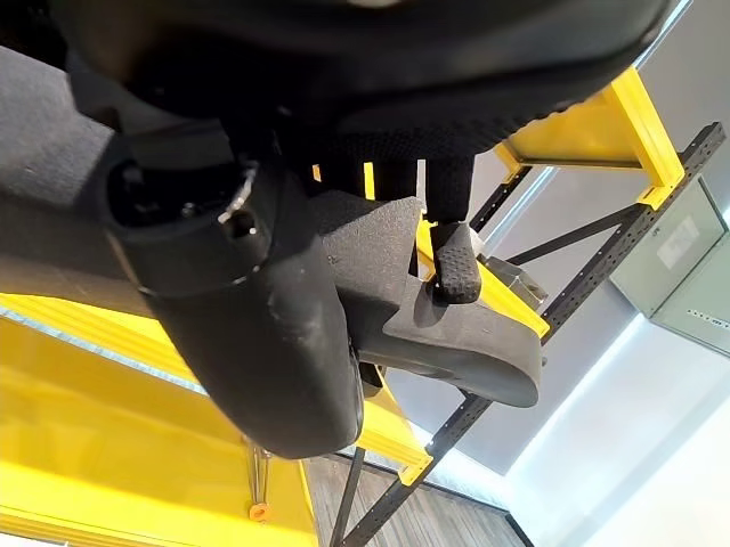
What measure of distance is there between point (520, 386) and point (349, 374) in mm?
63

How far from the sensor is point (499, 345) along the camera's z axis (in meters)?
0.10

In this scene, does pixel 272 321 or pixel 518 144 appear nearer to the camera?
pixel 272 321

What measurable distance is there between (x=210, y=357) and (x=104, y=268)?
0.03 m

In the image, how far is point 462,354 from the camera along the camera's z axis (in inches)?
3.66

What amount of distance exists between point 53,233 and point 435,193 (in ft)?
0.37

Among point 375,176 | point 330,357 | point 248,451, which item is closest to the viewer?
point 330,357

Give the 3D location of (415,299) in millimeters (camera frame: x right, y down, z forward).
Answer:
(14, 4, 96)

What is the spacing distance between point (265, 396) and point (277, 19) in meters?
0.06

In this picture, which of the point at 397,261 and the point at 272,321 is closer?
the point at 272,321

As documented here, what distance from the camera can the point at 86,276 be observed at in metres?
0.07

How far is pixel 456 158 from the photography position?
0.12 meters

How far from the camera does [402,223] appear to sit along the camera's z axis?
0.10 meters

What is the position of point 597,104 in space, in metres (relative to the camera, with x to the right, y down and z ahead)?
(0.444, -0.345, 0.658)

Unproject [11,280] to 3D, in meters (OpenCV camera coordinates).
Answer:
(-0.082, -0.001, 0.079)

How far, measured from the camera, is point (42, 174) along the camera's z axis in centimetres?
6.3

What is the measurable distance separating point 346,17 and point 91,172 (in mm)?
55

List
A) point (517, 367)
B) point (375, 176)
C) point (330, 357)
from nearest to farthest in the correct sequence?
point (330, 357)
point (517, 367)
point (375, 176)

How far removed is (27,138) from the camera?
0.208ft

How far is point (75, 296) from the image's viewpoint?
81 mm

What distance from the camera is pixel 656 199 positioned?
2.345ft

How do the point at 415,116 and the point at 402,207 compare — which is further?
the point at 402,207

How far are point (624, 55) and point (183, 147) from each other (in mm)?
59
